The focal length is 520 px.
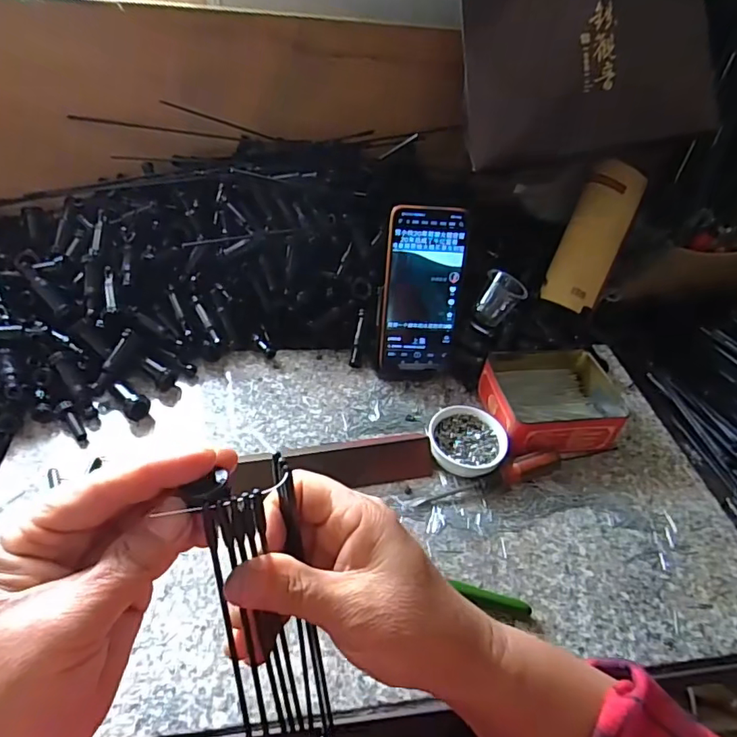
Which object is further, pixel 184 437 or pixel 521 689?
pixel 184 437

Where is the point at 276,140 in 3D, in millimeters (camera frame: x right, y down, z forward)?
(-117, -288, 663)

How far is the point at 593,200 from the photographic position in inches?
27.94

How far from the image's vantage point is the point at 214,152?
2.215ft

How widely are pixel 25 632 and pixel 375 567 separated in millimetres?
129

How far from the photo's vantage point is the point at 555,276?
70.6 centimetres

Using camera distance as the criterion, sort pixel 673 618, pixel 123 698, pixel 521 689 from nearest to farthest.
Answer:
1. pixel 521 689
2. pixel 123 698
3. pixel 673 618

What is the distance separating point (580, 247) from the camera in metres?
0.708

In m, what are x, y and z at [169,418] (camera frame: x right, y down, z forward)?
(-0.195, 0.049, 0.514)

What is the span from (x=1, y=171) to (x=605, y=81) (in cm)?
71.6

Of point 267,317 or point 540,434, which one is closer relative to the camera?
point 540,434

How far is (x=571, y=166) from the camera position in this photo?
678 mm

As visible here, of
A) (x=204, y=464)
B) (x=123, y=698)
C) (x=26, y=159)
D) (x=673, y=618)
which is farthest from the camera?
(x=26, y=159)

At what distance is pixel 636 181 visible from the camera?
699mm

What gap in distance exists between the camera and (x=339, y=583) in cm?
22.2

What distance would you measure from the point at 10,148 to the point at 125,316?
298mm

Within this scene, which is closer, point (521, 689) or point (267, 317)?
point (521, 689)

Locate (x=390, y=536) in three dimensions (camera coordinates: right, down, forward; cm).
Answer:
(1.0, 7.5, 23.3)

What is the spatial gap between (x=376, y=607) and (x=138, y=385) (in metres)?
0.405

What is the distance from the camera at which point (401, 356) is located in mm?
552

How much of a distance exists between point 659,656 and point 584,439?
0.189m

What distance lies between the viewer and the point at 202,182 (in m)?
0.620

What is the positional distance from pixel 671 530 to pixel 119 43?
0.771 metres
